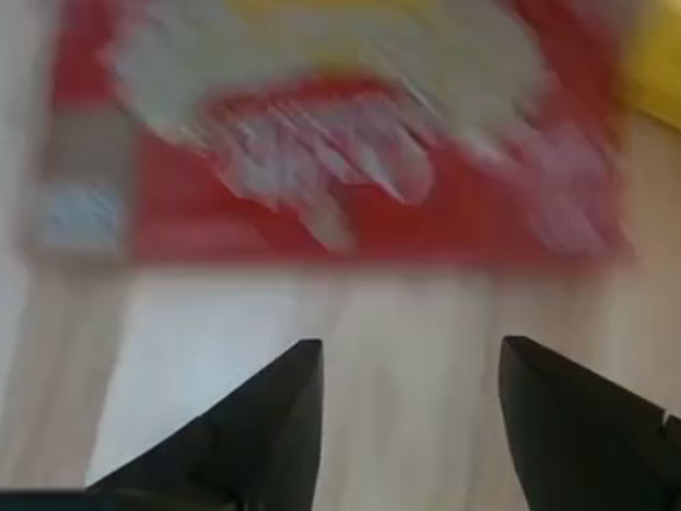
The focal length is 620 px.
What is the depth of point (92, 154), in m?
0.171
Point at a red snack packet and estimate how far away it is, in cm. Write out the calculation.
Pixel: (334, 90)
Opposite edges: (52, 92), (617, 102)
Size in the image = sqrt((617 - 52)^2 + (102 - 92)^2) = 565 px
Actual size ≈ 15.7 cm
Distance from the camera = focal length * actual size / size in the image = 620 * 15.7 / 565 = 17.2 cm
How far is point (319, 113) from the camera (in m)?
0.168
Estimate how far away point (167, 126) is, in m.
0.166
